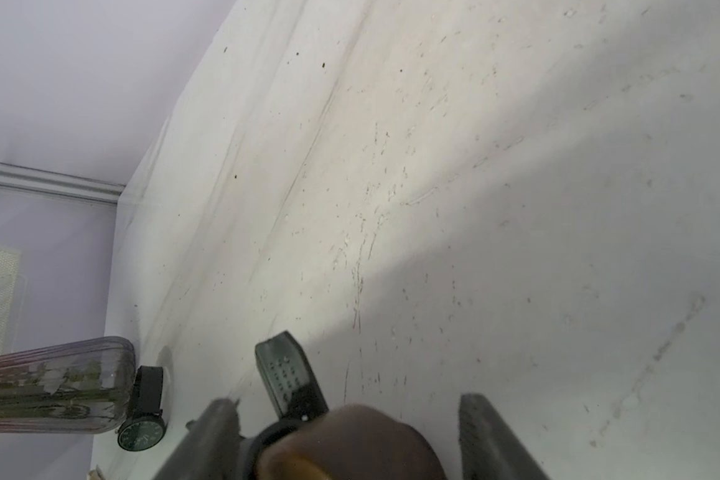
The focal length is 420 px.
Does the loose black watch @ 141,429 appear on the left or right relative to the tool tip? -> Left
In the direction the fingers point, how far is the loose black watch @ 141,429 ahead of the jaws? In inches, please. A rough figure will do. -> Roughly 8 in
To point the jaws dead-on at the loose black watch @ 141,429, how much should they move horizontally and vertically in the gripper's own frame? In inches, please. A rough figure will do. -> Left: 8 in, down: 11 in
